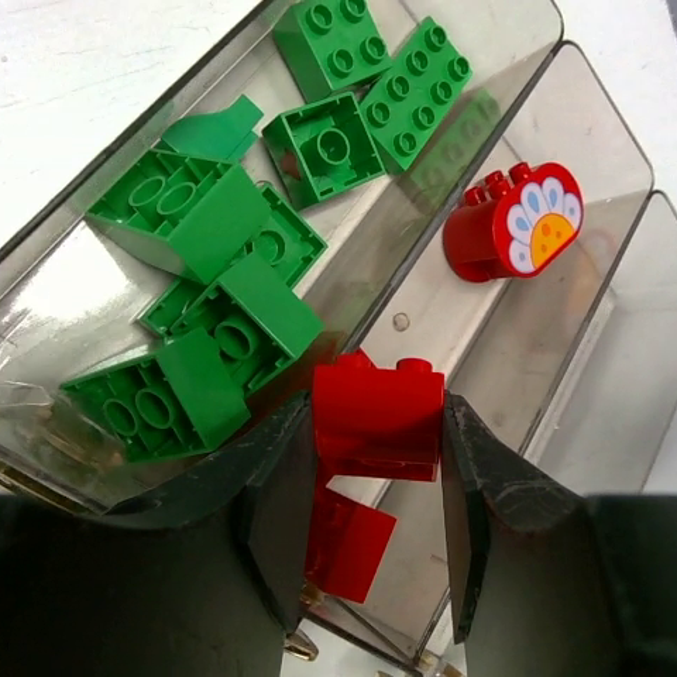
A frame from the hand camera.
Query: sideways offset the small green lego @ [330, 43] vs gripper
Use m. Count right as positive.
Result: -0.021
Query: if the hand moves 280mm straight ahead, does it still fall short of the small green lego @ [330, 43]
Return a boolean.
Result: false
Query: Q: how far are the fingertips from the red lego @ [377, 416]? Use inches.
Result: 0.6
